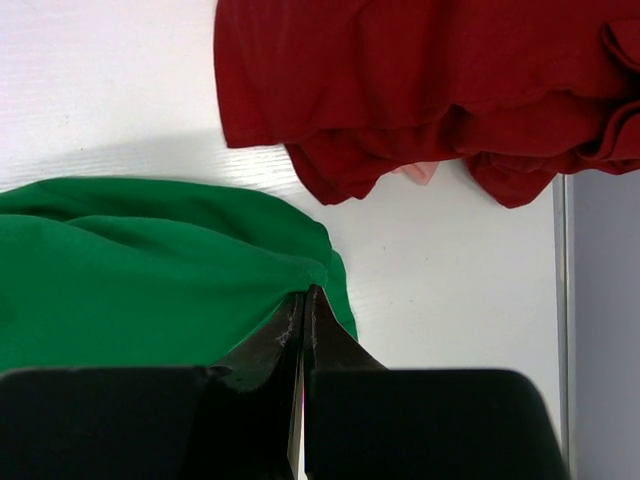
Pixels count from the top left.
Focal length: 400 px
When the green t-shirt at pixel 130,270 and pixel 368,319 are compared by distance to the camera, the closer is the green t-shirt at pixel 130,270.
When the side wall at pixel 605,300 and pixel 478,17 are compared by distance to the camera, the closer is pixel 478,17.
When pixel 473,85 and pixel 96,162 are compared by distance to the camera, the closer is pixel 473,85.
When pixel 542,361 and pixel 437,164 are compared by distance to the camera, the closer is pixel 437,164.
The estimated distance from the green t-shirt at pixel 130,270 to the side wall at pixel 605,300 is 0.438 m.
